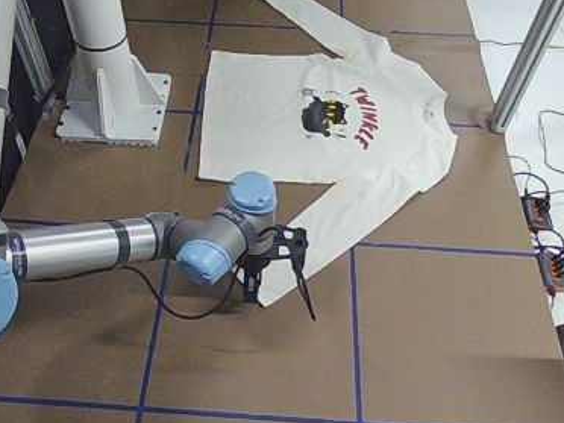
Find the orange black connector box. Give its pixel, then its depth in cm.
(535, 208), 138.0 cm
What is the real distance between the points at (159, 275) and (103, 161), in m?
0.370
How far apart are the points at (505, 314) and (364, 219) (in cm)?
35.4
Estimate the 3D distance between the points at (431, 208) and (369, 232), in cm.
16.9
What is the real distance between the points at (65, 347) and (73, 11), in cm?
71.4
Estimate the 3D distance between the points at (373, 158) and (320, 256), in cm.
32.6
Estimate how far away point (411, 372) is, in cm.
106.3
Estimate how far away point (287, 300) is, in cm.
114.9
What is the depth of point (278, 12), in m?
1.749
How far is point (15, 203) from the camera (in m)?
1.296
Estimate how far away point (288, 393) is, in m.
1.038
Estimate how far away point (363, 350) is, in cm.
108.7
